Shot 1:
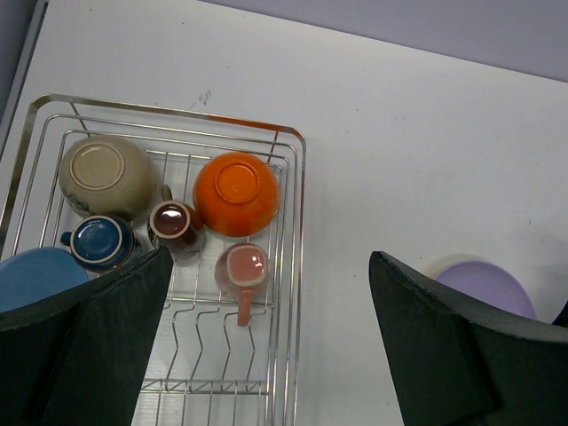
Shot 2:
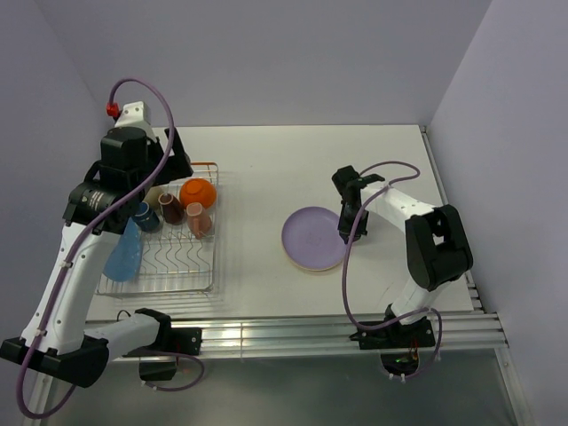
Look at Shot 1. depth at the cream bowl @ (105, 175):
15.5 in.
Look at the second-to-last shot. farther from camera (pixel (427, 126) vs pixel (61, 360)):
Pixel (427, 126).
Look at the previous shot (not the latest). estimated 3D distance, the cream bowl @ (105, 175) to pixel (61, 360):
14.2 in.
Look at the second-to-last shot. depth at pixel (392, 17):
21.9 in.
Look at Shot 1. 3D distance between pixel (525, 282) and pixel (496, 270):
2.2 in.
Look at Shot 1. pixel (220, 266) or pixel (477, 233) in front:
Pixel (220, 266).
